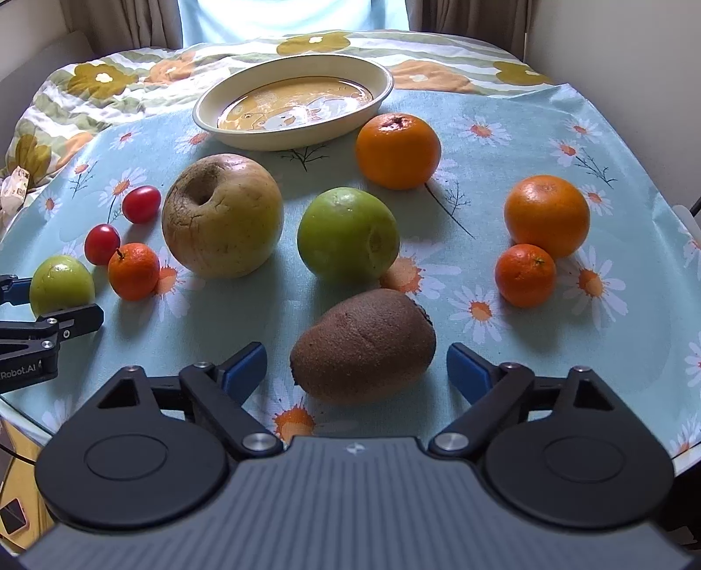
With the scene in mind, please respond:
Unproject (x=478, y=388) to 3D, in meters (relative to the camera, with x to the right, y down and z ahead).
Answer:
(0.043, 0.041, 0.103)

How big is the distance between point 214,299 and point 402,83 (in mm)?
749

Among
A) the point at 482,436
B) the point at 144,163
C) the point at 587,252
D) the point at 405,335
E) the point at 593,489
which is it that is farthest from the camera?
the point at 144,163

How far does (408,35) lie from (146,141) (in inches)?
40.52

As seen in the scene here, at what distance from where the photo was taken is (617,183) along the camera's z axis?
0.788 feet

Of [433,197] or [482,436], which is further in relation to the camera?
[433,197]

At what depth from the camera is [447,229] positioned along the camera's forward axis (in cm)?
20.9

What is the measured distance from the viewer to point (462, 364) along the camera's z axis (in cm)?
11.7

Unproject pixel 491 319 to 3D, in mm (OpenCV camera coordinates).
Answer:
(77, 28, 170)

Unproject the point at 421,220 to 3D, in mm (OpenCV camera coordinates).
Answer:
(45, -33, 215)

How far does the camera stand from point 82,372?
0.505ft

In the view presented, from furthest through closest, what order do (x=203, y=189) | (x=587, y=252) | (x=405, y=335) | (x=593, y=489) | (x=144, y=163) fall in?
(x=144, y=163) → (x=587, y=252) → (x=203, y=189) → (x=405, y=335) → (x=593, y=489)

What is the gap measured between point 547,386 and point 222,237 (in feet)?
0.49

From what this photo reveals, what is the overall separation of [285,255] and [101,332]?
144 mm

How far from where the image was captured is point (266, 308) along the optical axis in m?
0.18

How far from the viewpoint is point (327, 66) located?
338 mm

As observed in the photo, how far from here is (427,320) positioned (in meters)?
0.15

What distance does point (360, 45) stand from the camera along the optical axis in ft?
2.96

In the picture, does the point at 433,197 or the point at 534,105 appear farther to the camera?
the point at 534,105

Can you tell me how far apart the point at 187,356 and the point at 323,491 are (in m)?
0.15

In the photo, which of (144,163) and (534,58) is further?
(534,58)

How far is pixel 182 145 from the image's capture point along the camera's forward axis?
0.963 ft

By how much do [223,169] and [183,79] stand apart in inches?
43.19
